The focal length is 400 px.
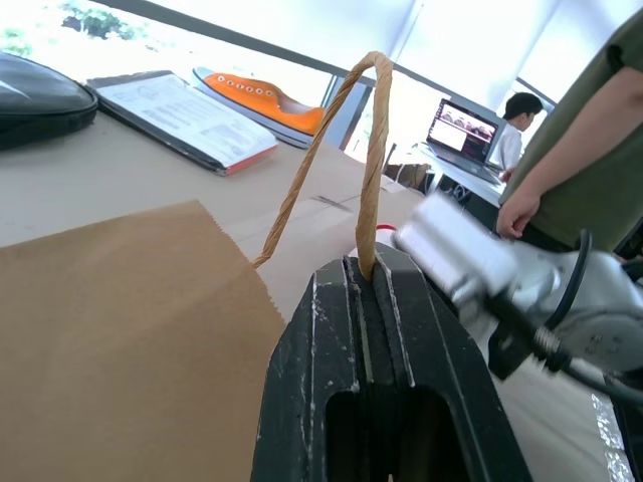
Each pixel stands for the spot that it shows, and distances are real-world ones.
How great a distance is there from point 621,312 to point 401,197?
0.54m

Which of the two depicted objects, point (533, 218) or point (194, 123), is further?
point (533, 218)

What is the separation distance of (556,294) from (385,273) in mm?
234

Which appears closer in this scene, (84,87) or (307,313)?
(307,313)

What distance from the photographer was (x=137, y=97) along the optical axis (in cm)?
52.4

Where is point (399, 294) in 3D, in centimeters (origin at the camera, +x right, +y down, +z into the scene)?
(1.3, 0.9, 6.9)

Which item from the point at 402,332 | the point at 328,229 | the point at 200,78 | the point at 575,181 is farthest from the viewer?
the point at 575,181

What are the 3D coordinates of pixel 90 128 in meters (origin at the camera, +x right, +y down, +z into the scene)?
(-0.270, -0.133, 0.463)

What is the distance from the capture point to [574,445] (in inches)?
12.33

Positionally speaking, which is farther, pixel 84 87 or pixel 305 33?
pixel 305 33

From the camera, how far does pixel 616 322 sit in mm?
251

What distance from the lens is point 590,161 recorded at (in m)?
0.88

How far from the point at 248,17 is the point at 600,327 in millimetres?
950

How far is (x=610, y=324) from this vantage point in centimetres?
25.3

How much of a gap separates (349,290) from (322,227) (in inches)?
16.01

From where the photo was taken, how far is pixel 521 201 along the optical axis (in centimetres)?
94.4

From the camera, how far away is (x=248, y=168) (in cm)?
54.9

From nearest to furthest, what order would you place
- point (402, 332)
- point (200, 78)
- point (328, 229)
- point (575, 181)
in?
1. point (402, 332)
2. point (328, 229)
3. point (200, 78)
4. point (575, 181)

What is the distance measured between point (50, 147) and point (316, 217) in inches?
11.48

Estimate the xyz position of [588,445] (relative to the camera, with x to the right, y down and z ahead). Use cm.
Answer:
(21.6, 16.7, 32.0)

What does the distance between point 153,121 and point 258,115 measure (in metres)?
0.23

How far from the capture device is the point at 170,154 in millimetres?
488

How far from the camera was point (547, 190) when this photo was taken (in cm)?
93.4
